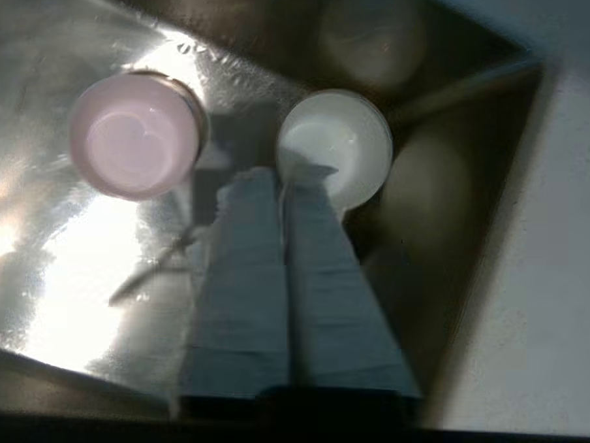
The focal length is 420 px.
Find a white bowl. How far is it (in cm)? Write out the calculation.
Location: (335, 142)
Endpoints: (288, 114), (384, 182)
Span in the image = sqrt((384 - 288)^2 + (182 - 114)^2) = 118 px
True span: about 11.9 cm
Depth = focal length * true span / span in the image = 420 * 11.9 / 118 = 42.4 cm
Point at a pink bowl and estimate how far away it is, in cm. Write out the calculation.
Location: (135, 135)
Endpoints: (68, 135), (206, 135)
Span in the image = 206 - 68 = 138 px
True span: about 13.5 cm
Depth = focal length * true span / span in the image = 420 * 13.5 / 138 = 41.1 cm
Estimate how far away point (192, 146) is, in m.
0.424
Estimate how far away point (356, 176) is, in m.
0.432
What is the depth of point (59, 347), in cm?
40.5
